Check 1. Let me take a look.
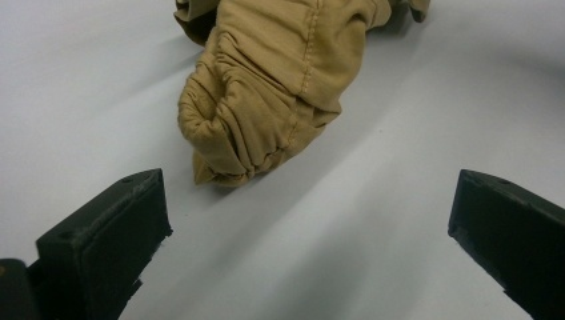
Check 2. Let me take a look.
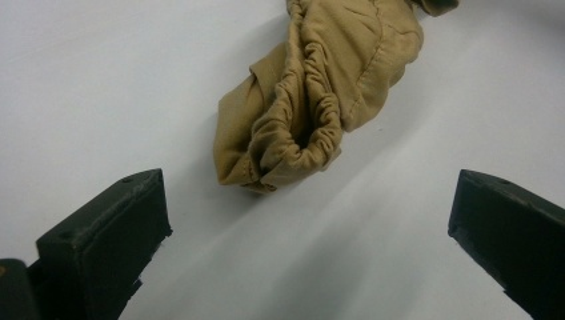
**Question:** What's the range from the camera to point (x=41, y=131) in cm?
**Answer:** 14.2 cm.

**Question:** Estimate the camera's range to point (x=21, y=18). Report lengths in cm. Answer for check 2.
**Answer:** 18.1 cm.

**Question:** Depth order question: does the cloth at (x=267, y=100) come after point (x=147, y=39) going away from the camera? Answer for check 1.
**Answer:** Nope.

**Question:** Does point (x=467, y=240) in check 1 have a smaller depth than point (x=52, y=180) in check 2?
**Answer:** Yep.

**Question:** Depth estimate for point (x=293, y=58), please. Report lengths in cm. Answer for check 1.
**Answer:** 11.4 cm.

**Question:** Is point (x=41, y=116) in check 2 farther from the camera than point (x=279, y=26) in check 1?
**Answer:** Yep.

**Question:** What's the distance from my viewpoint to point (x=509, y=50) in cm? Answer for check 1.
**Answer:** 23.5 cm.

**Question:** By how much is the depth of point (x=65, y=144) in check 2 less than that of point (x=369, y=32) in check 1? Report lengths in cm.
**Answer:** 8.5 cm.

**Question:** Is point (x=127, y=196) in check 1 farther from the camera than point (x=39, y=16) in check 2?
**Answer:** Nope.

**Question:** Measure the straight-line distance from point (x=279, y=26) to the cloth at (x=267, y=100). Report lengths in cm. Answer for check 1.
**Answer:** 3.1 cm.

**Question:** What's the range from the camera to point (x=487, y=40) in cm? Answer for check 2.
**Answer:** 23.7 cm.

